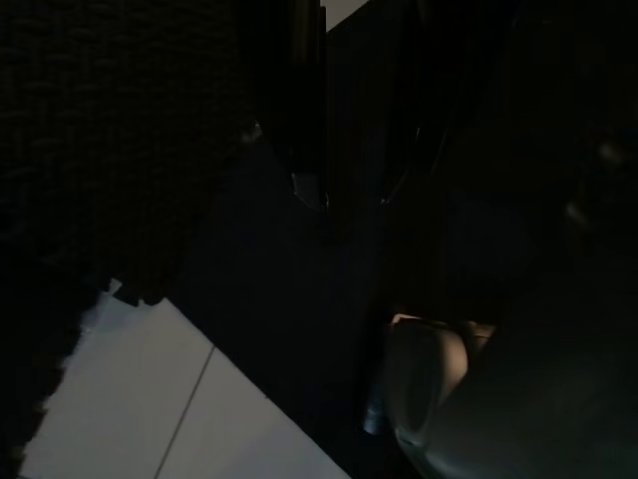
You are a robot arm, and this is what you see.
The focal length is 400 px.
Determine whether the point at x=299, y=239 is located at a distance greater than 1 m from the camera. no
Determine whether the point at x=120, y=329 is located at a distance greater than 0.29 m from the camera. yes
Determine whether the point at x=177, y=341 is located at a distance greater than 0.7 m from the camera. no
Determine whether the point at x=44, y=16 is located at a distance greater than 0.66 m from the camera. no
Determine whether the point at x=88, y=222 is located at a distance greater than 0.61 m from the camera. no
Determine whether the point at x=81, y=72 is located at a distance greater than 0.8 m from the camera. no
